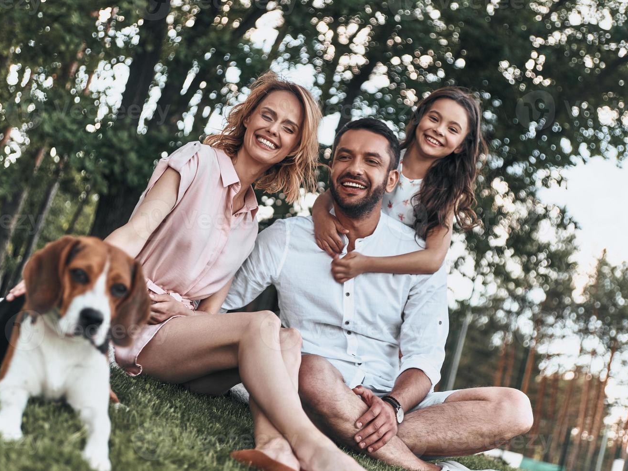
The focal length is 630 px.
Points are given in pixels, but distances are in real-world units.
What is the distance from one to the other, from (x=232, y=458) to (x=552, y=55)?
11116 millimetres

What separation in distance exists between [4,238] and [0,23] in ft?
28.1

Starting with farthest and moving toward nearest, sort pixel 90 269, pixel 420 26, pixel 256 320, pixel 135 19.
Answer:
pixel 420 26 > pixel 135 19 > pixel 256 320 > pixel 90 269

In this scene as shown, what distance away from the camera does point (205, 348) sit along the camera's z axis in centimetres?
352

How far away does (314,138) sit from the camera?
14.3ft

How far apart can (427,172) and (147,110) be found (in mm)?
7621

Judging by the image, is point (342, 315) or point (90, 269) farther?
point (342, 315)

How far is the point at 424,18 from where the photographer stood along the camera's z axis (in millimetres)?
11628

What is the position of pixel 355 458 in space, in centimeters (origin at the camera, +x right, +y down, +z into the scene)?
(24, 130, 367)

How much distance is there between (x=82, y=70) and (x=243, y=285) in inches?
522

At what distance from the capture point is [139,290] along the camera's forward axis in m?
2.36

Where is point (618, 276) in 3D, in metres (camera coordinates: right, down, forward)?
(13.41, 1.81, 27.75)

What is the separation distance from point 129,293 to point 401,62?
1081cm

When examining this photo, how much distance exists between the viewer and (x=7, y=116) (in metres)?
10.9

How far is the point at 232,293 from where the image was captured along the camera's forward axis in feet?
14.3

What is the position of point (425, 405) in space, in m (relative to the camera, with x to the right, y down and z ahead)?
(0.76, 1.15, 4.26)

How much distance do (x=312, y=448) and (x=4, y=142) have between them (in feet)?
59.0

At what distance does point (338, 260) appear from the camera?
427 centimetres

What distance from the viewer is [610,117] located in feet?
44.5

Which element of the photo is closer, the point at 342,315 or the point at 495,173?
the point at 342,315

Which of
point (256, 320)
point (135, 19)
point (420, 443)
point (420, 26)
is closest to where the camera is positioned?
point (256, 320)

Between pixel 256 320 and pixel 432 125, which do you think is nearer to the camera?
pixel 256 320

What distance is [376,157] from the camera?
4524 mm
